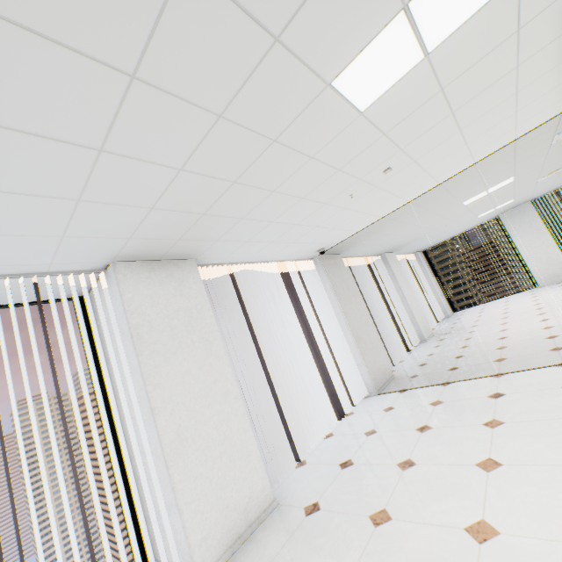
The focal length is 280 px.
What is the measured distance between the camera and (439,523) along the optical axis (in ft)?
6.76

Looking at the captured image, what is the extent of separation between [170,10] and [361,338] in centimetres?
565

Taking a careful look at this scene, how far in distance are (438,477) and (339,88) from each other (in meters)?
3.28

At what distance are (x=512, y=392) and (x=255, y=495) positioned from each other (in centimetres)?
335

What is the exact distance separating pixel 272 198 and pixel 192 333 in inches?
68.9

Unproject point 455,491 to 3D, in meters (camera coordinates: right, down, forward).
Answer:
(1.43, 1.73, 2.31)

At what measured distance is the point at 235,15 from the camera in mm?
1214

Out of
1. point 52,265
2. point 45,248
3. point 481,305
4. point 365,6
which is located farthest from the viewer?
point 481,305

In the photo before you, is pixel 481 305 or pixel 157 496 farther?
pixel 481 305

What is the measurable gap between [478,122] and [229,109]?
9.21 feet

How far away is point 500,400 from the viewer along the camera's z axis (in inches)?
136

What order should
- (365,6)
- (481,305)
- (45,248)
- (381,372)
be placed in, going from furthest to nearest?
(481,305), (381,372), (45,248), (365,6)

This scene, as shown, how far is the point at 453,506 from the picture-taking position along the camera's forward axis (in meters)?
2.17

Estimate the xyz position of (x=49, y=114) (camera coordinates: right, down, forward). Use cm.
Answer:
(-108, -78, 132)

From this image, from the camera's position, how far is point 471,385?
4.21 meters

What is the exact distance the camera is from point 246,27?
1274 millimetres

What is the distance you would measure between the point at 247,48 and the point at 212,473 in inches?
132

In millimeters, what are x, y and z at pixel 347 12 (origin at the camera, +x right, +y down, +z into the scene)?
(325, -1316, 1379)

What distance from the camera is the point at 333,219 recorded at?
4203 millimetres

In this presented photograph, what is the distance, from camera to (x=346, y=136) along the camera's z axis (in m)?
2.34

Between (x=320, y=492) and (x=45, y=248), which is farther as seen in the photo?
(x=320, y=492)

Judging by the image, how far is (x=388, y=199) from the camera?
14.0 ft
